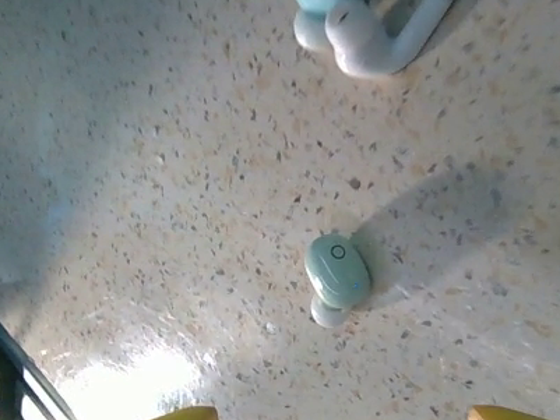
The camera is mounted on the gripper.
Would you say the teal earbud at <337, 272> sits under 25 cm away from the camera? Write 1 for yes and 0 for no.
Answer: 1
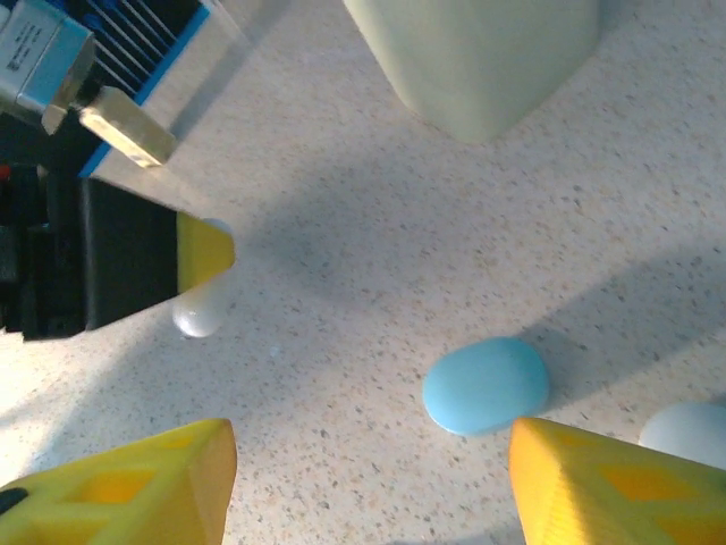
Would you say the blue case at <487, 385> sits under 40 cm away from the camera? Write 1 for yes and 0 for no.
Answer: 1
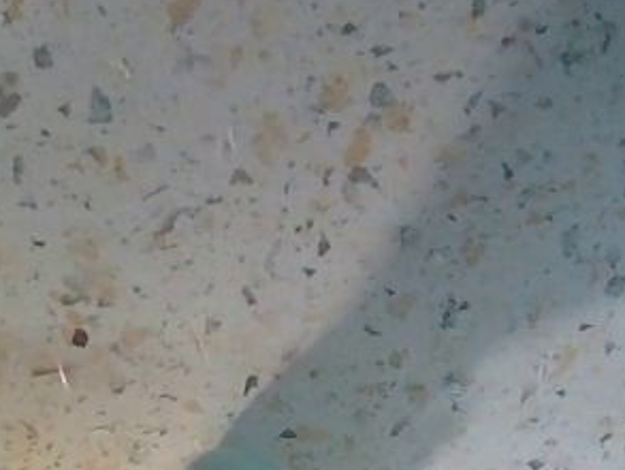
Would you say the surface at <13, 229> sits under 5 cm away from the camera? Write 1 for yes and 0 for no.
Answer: 0
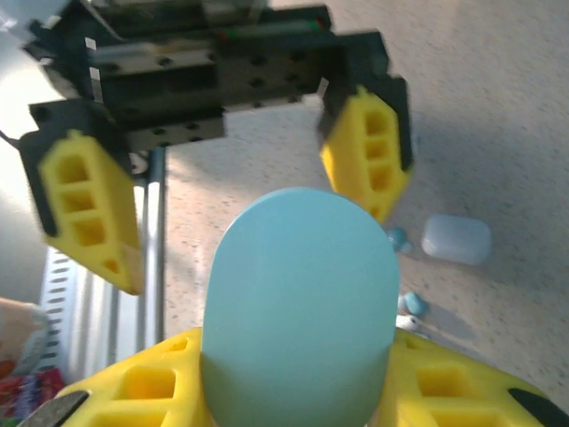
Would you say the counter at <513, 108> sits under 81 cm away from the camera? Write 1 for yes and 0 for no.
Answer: 1
